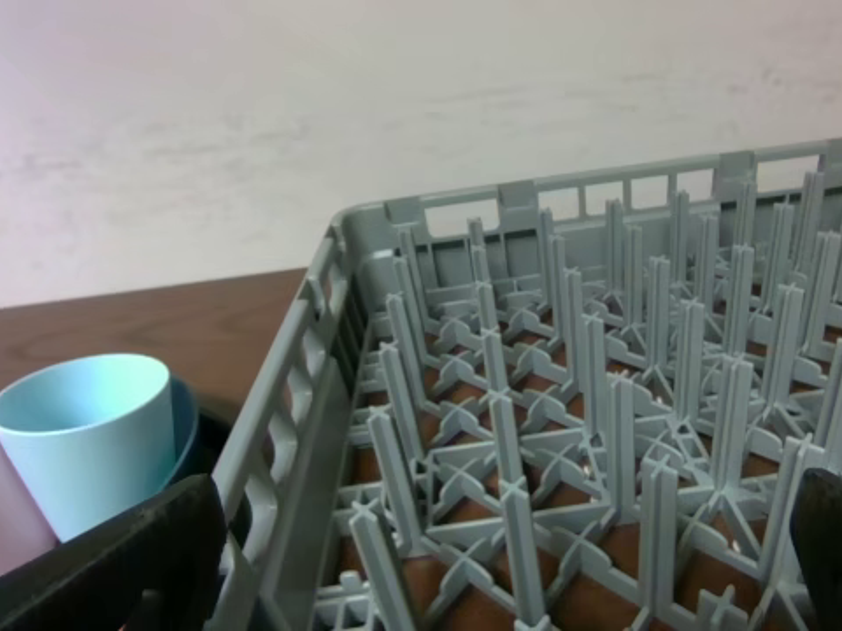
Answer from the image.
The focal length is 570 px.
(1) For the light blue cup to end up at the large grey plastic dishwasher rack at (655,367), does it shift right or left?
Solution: right
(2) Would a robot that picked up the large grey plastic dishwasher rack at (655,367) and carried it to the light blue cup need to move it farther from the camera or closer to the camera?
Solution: closer
